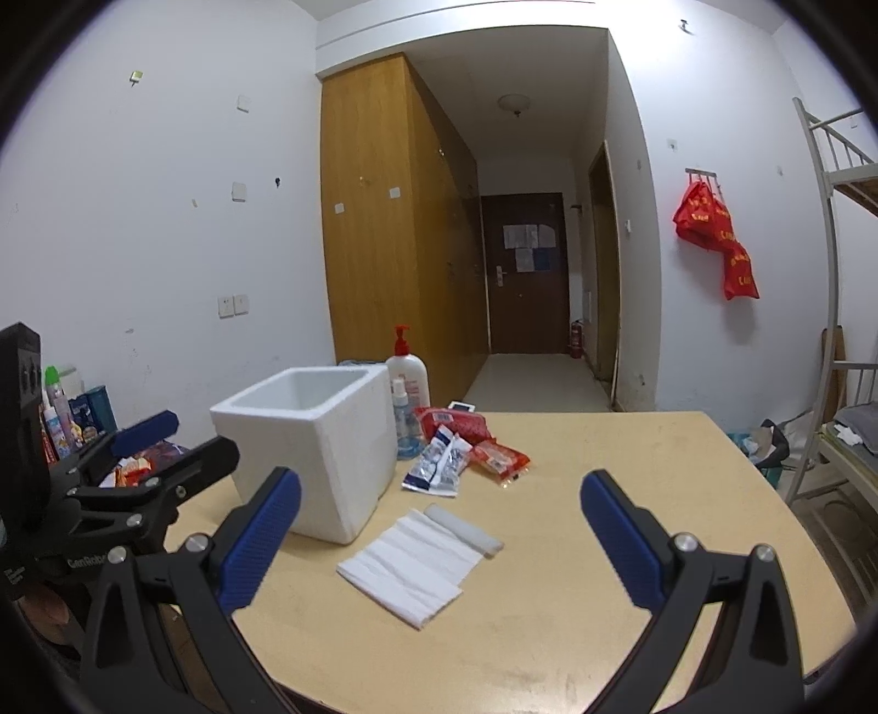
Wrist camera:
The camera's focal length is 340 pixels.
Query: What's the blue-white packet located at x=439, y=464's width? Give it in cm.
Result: 6.5 centimeters, roughly.
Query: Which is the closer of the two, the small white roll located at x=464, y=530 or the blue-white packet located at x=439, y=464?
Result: The small white roll, it seems.
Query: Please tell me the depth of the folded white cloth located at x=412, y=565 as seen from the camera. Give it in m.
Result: Depth: 0.301 meters.
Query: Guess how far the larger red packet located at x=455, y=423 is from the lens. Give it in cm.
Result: It's 52.4 centimeters away.
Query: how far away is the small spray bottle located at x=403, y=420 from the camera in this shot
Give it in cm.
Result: It's roughly 51.9 centimeters from the lens.
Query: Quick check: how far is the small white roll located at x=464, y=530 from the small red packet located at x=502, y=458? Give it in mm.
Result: About 141 millimeters apart.
